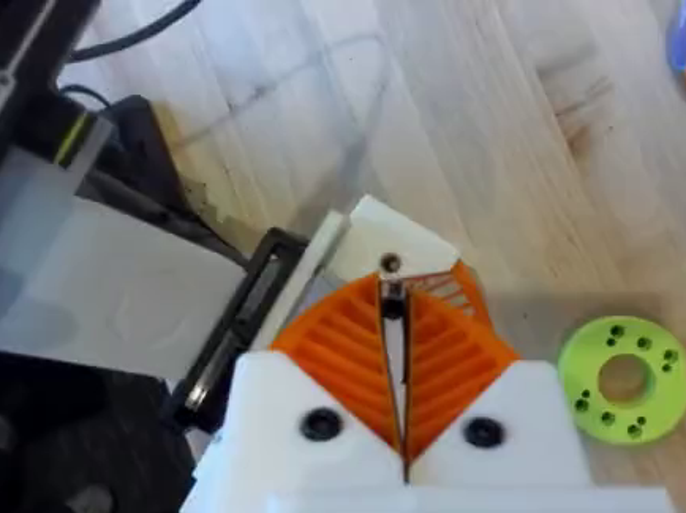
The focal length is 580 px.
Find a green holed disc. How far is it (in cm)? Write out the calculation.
Pixel: (617, 340)
Endpoints: (610, 317), (645, 441)
Size in the image = √((645 − 610)² + (441 − 317)²) = 129 px
Real size ≈ 8.8 cm
Depth = focal length × real size / size in the image = 580 × 8.8 / 129 = 39.6 cm
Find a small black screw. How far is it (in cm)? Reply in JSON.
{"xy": [484, 431], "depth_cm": 14.6}
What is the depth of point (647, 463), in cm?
41.1
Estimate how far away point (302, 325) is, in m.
0.17
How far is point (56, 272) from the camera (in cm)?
18.9
